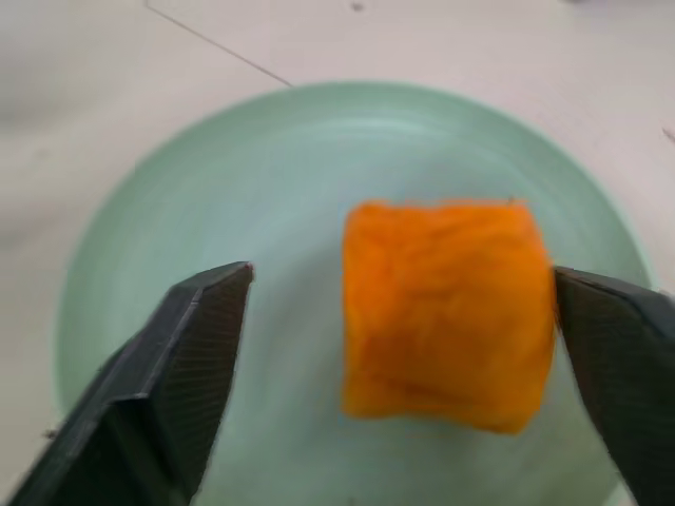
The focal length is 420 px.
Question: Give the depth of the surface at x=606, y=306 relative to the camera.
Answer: approx. 77 millimetres

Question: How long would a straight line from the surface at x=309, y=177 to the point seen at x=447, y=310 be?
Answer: approx. 118 millimetres

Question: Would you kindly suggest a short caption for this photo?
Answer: Gripper over orange item on plate

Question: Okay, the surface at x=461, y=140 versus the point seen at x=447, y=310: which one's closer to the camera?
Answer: the point seen at x=447, y=310

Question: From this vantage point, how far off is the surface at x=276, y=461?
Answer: approx. 121 millimetres

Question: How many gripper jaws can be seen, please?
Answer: Two jaws

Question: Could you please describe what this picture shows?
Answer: A gripper's two dark jaws reach over a round, pale green plate holding a soft-looking, square orange object, all on a light-coloured surface.

